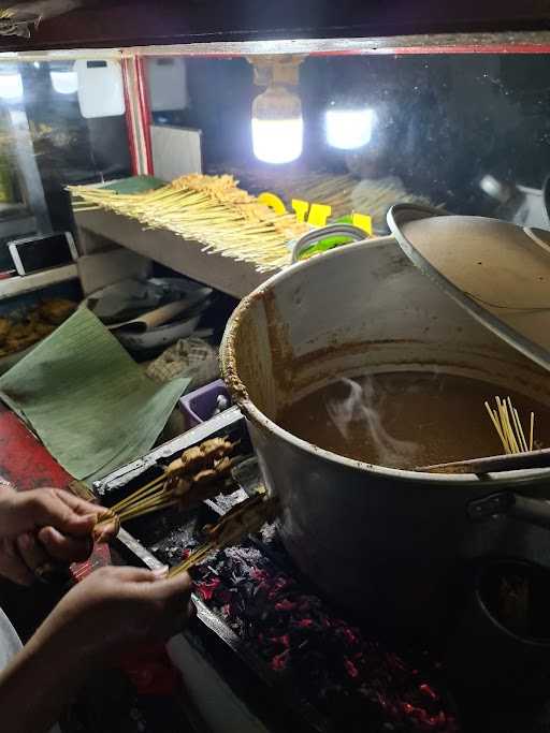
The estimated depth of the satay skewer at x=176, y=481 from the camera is 791 millimeters.
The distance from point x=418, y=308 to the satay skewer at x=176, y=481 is 454 millimeters.
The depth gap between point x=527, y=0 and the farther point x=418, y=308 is 508 millimeters.
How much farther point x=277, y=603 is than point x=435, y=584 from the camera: 161 millimeters.
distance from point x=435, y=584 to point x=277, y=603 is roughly 243 millimeters
